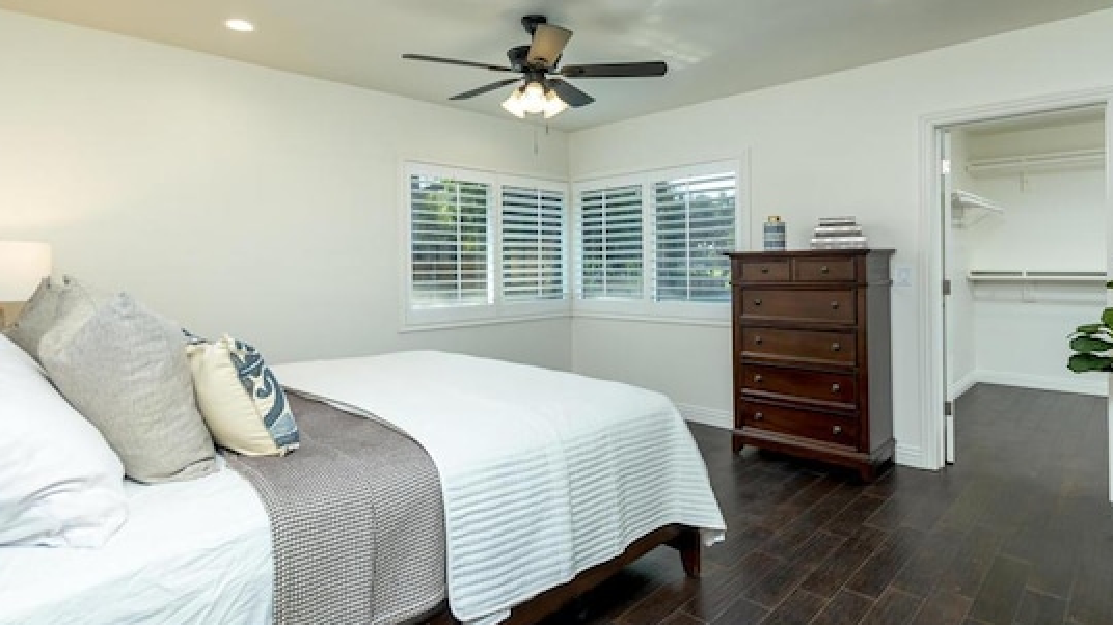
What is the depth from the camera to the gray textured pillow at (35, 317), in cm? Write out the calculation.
Edge pixels: (67, 276), (23, 350)
Actual size across the view: about 31.4 cm
Size in the image = sqrt((67 - 23)^2 + (350 - 276)^2) = 86 px
Focal length: about 600 px
Distance = focal length * actual size / size in the image = 600 * 31.4 / 86 = 219.1 cm
